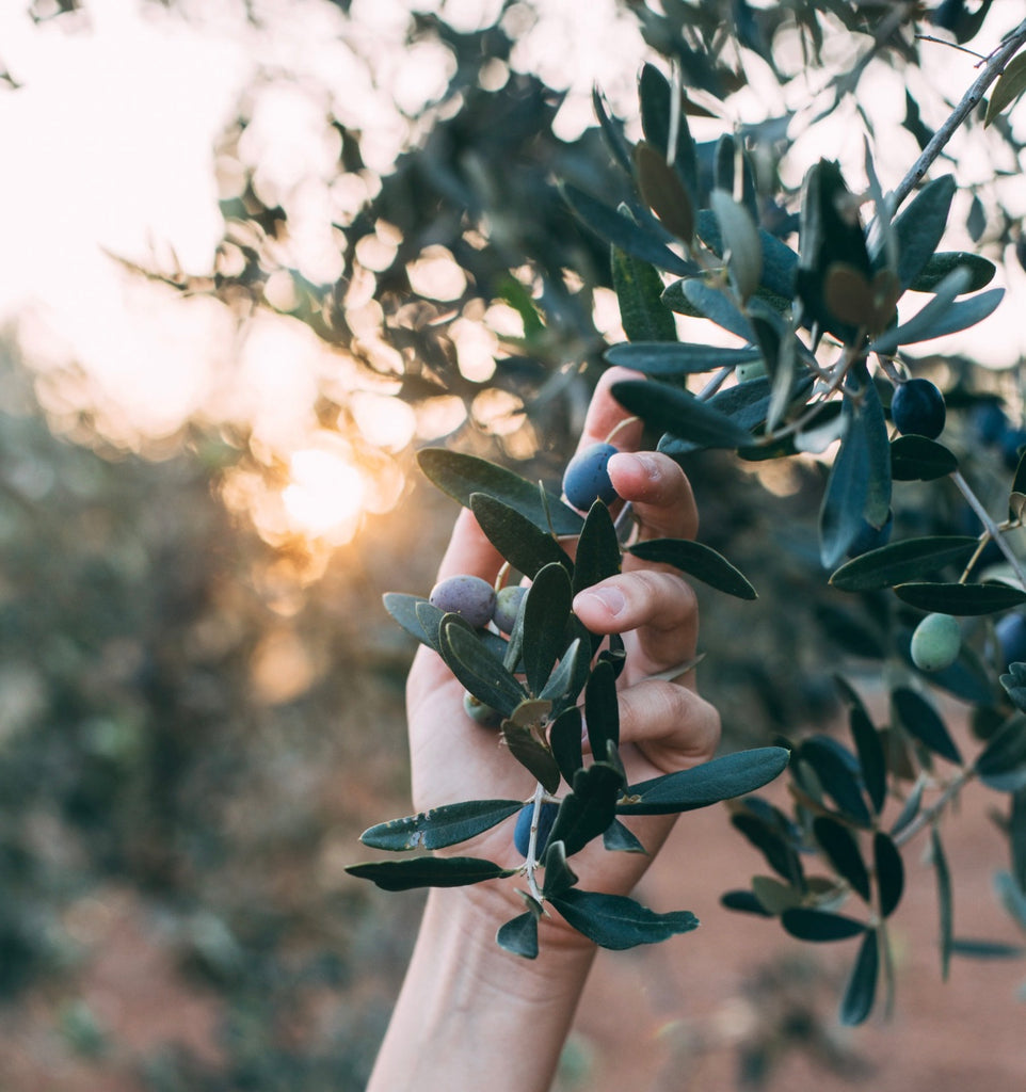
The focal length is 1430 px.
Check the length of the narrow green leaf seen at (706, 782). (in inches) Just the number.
2.1
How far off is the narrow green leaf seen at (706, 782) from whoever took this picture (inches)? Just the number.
16.2
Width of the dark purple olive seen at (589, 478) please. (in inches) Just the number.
0.7
